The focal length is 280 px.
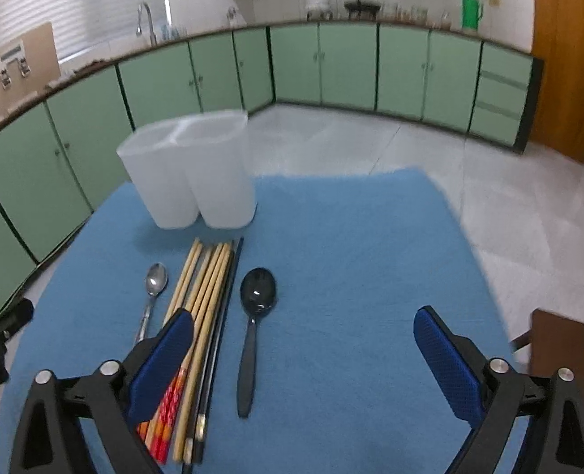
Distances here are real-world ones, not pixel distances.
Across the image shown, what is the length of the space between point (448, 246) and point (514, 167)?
172.7 centimetres

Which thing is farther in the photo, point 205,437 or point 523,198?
point 523,198

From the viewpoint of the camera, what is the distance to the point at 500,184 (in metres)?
1.199

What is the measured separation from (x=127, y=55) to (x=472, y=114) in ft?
7.217

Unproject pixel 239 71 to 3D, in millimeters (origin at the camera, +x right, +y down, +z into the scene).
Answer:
(-409, -1250, 1787)

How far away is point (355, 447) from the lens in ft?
0.488

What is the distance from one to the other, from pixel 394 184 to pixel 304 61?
2.044 metres

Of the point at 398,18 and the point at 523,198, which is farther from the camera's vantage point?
the point at 398,18

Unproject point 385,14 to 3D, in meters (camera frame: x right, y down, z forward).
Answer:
(0.662, -1.612, 1.421)

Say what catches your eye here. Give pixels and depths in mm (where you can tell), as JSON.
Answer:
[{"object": "blue mat", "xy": [348, 266], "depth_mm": 273}, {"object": "metal spoon", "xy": [153, 283], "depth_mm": 262}, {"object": "brown stool", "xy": [563, 350]}, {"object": "white two-compartment holder", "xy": [189, 170], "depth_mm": 260}, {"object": "black spoon", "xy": [254, 319], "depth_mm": 231}]

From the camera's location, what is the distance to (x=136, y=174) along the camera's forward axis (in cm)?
26.1

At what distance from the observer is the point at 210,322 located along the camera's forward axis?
0.765 feet

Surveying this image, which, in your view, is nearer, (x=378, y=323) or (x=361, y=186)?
(x=378, y=323)

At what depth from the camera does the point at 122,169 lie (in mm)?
1305

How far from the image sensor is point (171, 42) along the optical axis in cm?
119.9

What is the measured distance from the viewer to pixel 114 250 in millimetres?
322

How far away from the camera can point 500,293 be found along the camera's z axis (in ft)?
2.454

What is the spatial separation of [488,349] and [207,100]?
192.5 centimetres
